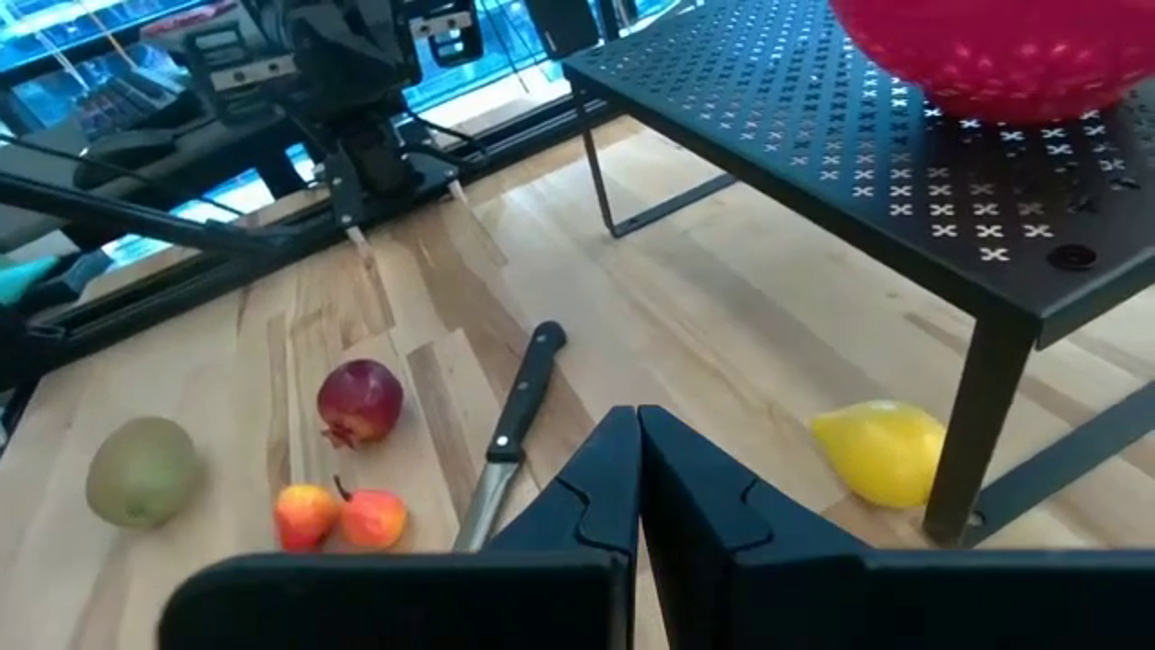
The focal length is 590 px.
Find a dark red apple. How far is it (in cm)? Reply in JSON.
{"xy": [358, 396], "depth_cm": 34.4}
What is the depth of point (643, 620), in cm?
24.5
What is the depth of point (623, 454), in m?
0.08
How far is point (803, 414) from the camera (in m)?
0.30
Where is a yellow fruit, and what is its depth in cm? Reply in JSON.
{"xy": [879, 436], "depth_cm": 24.2}
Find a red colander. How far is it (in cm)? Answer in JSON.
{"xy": [1020, 62], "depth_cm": 16.5}
